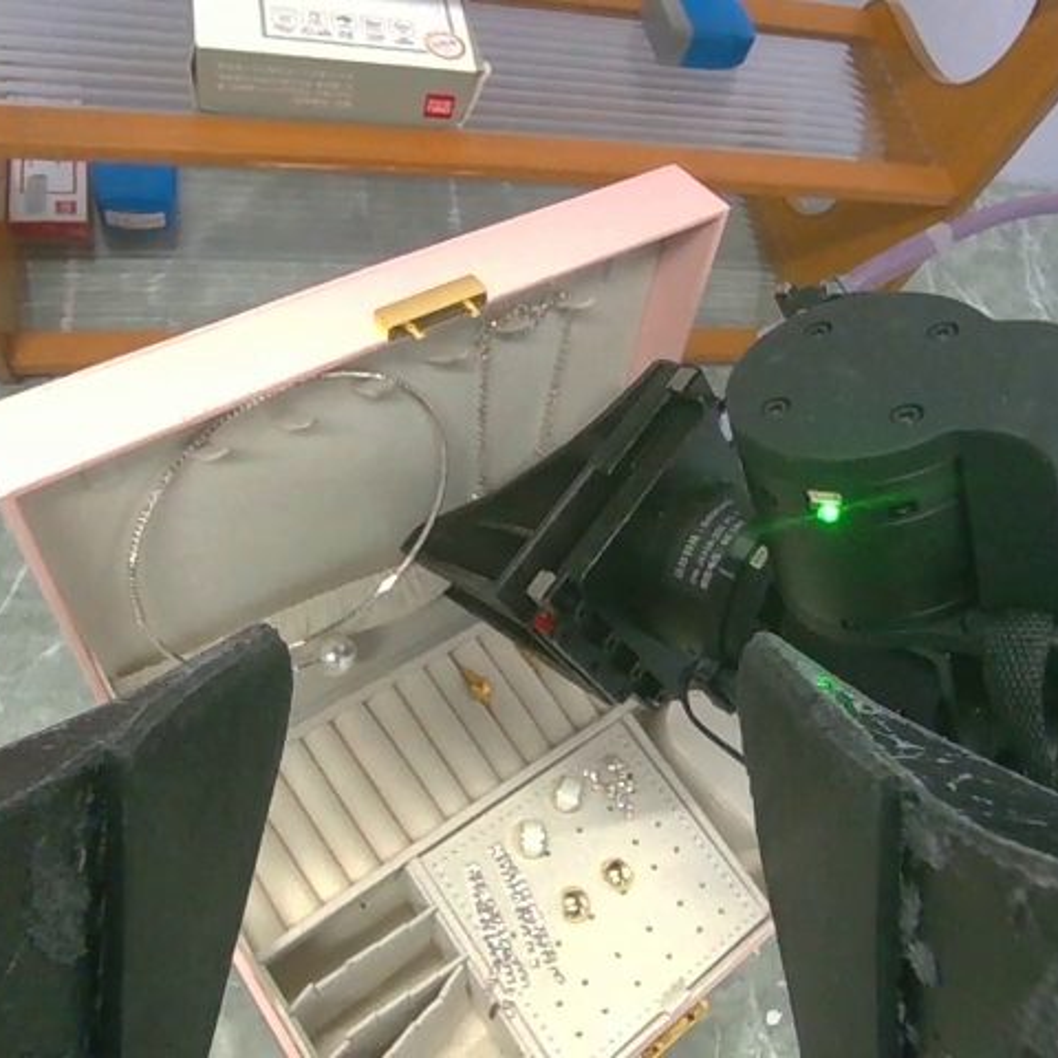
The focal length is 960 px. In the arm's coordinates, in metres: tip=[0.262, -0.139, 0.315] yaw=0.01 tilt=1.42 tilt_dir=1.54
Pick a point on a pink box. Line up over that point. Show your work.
Pink box: at (212, 479)
Spot straight below the gripper: (356, 892)
Gap right in the image ≈ -0.063 m
Gap up in the image ≈ 0.089 m
Image right, in the arm's axes = (cos(yaw), sin(yaw)) = (cos(0.01), sin(0.01)) = (1.000, 0.010)
Image up, in the arm's axes = (-sin(yaw), cos(yaw)) = (-0.010, 1.000)
Move = gap right × image right + gap up × image up = -0.063 × (1.000, 0.010) + 0.089 × (-0.010, 1.000) = (-0.064, 0.088) m
Target = tip + move = (0.262, -0.139) + (-0.064, 0.088) = (0.198, -0.051) m
Length of the move = √((-0.064)² + 0.088²) = 0.109 m
Lined up to begin with (within 0.02 m)? 0.109 ≥ 0.02, so no
